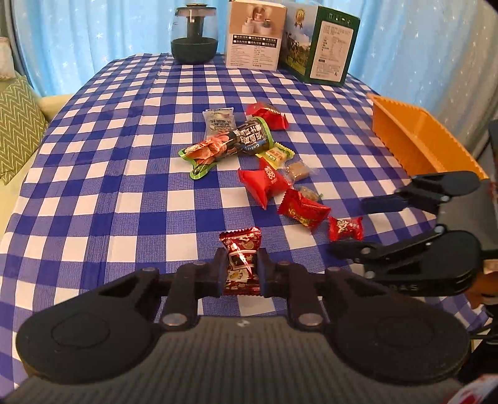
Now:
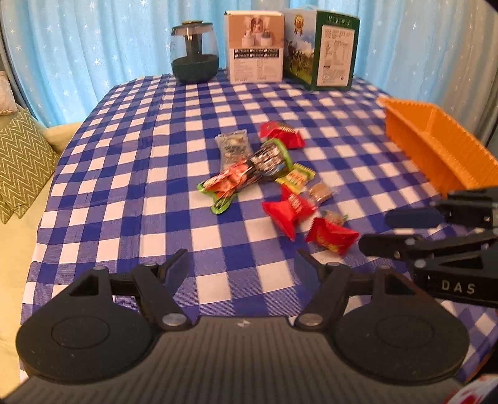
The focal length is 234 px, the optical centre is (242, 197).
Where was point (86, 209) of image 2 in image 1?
[71, 167]
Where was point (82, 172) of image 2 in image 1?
[71, 134]
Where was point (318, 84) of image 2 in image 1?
[311, 76]
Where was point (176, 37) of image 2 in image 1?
[179, 18]
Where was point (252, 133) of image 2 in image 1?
[239, 113]
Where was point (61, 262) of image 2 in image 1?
[39, 214]
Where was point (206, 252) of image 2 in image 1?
[178, 213]
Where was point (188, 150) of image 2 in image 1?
[176, 121]
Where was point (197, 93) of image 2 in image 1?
[192, 73]
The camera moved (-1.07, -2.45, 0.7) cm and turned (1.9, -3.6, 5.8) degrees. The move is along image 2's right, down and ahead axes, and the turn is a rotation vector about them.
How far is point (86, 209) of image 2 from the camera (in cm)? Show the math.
Same point in image 1: (71, 167)
Lens distortion: too large to triangulate
Depth by eye ≈ 25.2 cm
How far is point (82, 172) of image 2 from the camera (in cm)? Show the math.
Same point in image 1: (71, 134)
Lens distortion: too large to triangulate
Depth by eye ≈ 30.0 cm
